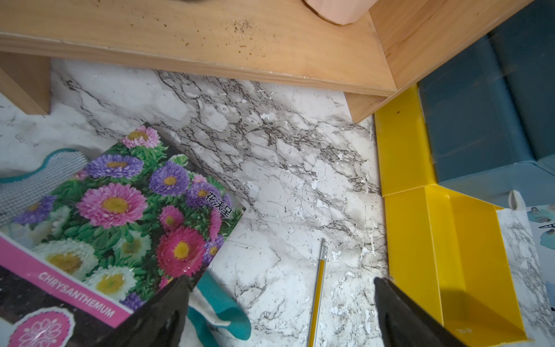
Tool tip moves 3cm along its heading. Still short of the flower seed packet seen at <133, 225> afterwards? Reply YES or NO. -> YES
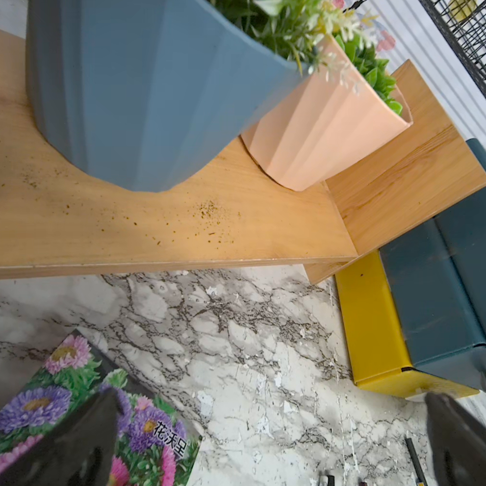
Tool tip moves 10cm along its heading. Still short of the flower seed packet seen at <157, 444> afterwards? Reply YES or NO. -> NO
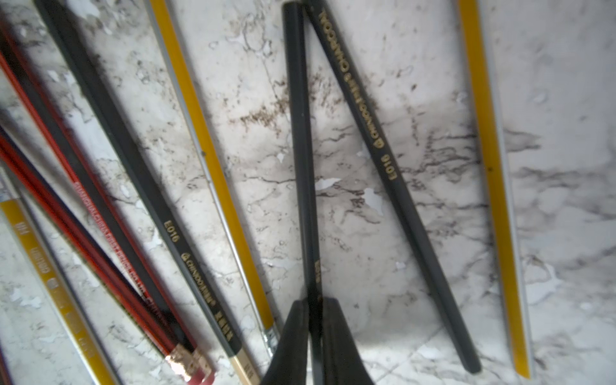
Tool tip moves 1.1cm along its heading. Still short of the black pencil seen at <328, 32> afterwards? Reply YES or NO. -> YES
